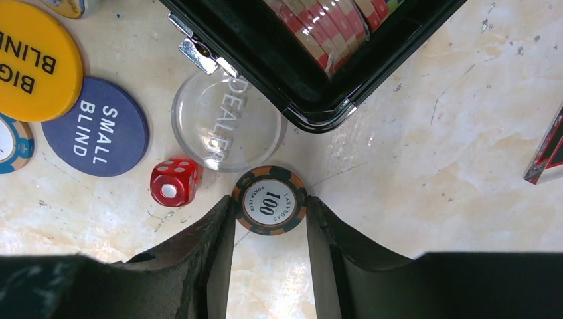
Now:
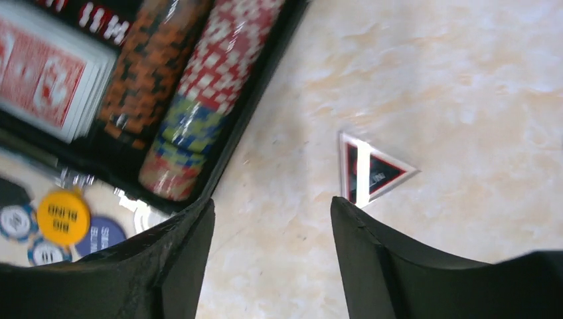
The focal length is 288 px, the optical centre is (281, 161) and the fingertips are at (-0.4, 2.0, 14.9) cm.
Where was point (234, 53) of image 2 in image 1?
out of view
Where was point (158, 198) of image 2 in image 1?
[292, 55]
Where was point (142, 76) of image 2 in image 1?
out of view
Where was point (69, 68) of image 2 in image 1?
out of view
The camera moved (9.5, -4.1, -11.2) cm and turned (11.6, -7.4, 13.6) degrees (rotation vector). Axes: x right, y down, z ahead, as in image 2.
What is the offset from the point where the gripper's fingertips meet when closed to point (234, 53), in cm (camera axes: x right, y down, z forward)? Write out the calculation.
Match in image 1: out of view, so can't triangulate
Estimated depth ≈ 17.9 cm
Right of the camera = (x - centre x) * depth / focal length = (234 - 281) * 17.9 / 288 = -2.9 cm
Down from the camera = (y - centre y) * depth / focal length = (53 - 161) * 17.9 / 288 = -6.7 cm
Offset = (right, down, depth) - fingertips = (-2.9, -6.7, 17.9) - (-0.4, 2.0, 14.9) = (-2.5, -8.7, 3.0) cm
Between the fingers? no
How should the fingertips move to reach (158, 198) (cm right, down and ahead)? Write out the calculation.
Match in image 1: (292, 55)
Lens distortion: small
Corrected for the turn = (292, 55) rotated by (-11.6, 7.4, -13.6) degrees = (310, 112)
Shift in x = 310 - 158 = 152 px
Pixels from centre = 310 - 281 = 29 px
Depth = (focal length * move right - pixels from centre * move ahead) / shift = (288 * 9.5 - 29 * (-11.2)) / 152 = (2736 - (-324.8)) / 152 = 3060.8 / 152 = 20.1 cm
Right of the camera = (x - centre x) * depth / focal length = (158 - 281) * 20.1 / 288 = -8.6 cm
Down from the camera = (y - centre y) * depth / focal length = (198 - 161) * 20.1 / 288 = 2.6 cm
Offset = (right, down, depth) - fingertips = (-8.6, 2.6, 20.1) - (-0.4, 2.0, 14.9) = (-8.2, 0.6, 5.2) cm
Between the fingers? no
